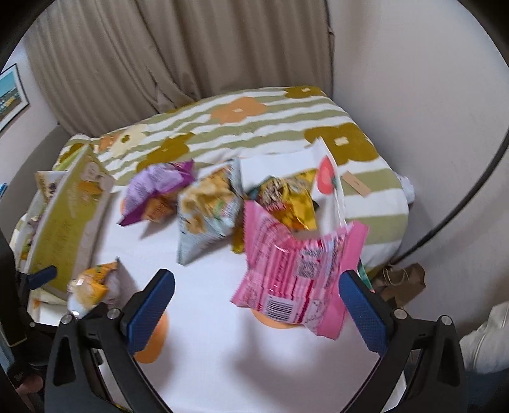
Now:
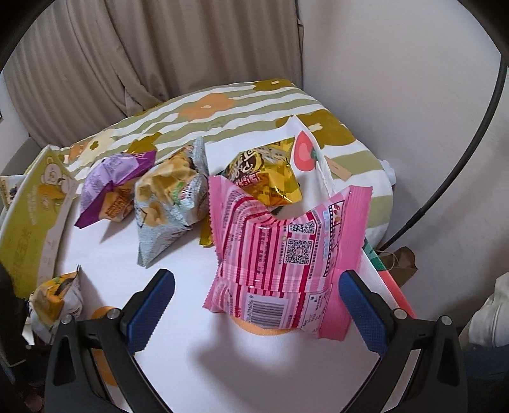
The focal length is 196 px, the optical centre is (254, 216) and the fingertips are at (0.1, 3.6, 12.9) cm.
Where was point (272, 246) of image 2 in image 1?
[289, 264]
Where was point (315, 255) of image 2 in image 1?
[319, 273]
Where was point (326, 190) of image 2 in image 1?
[338, 217]
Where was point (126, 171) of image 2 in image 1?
[170, 183]
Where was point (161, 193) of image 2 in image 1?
[203, 208]
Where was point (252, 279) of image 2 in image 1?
[273, 284]
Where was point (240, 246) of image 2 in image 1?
[266, 260]
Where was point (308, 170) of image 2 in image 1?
[328, 194]
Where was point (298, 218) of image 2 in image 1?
[311, 241]
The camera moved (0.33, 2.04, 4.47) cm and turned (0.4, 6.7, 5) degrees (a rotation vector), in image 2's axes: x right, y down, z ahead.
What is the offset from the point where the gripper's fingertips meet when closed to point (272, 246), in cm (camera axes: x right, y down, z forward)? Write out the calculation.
Same point in image 1: (289, 264)
Lens distortion: too large to triangulate
Depth ≈ 11.1 cm
Right of the camera = (x − centre x) × depth ÷ focal length = (272 − 254) × 11.1 ÷ 196 = 1.0 cm
Down from the camera = (y − centre y) × depth ÷ focal length = (246 − 216) × 11.1 ÷ 196 = 1.7 cm
Offset = (right, down, depth) − fingertips = (1.0, 1.7, 11.1) − (0.1, 3.6, 12.9) = (0.9, -1.9, -1.8) cm
Between the fingers? no
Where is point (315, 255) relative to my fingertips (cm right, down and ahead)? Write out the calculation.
Same point in image 1: (319, 273)
Lens distortion: too large to triangulate
Depth ≈ 11.0 cm
Right of the camera ≈ 3.6 cm
Down from the camera ≈ 2.3 cm
Offset = (right, down, depth) − fingertips = (3.6, 2.3, 11.0) − (0.1, 3.6, 12.9) = (3.5, -1.3, -1.9) cm
Between the fingers? maybe
